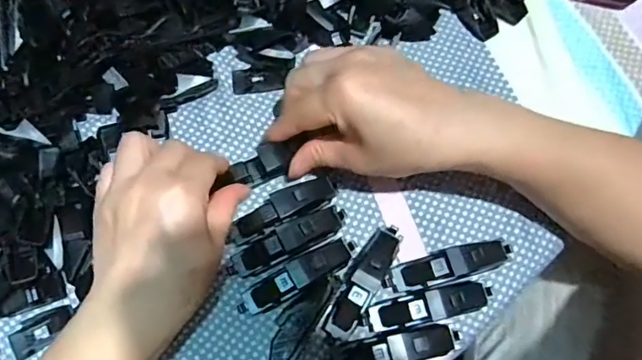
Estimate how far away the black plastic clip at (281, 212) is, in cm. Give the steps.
Endpoints: (228, 239), (334, 186)
Real size ≈ 7.6 cm
Size in the image = √((334 - 228)² + (239 - 186)²) = 119 px
Focal length ≈ 500 px
Distance from the camera = focal length × real size / size in the image = 500 × 7.6 / 119 = 31.9 cm
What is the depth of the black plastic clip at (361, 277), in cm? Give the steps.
Endpoints: (387, 227), (338, 341)
Real size ≈ 7.7 cm
Size in the image = √((387 - 338)² + (341 - 227)²) = 124 px
Distance from the camera = focal length × real size / size in the image = 500 × 7.7 / 124 = 31.0 cm
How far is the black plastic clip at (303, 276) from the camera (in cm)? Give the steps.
Endpoints: (239, 311), (350, 244)
Real size ≈ 8.1 cm
Size in the image = √((350 - 239)² + (311 - 244)²) = 130 px
Distance from the camera = focal length × real size / size in the image = 500 × 8.1 / 130 = 31.2 cm
